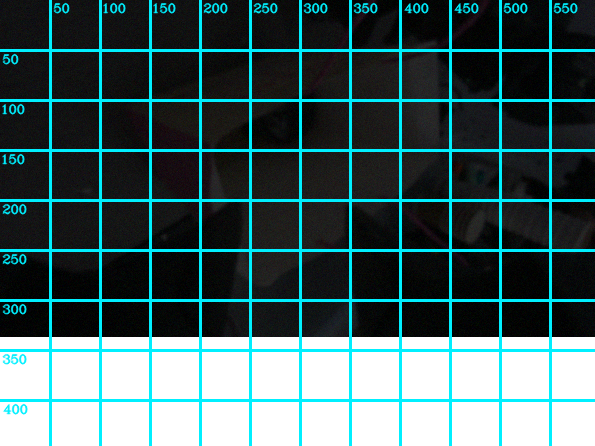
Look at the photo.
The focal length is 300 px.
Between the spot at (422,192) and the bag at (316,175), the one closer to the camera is the bag at (316,175).
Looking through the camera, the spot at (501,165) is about 51 cm away.
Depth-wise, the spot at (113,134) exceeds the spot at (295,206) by 7 cm.
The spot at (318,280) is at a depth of 68 cm.
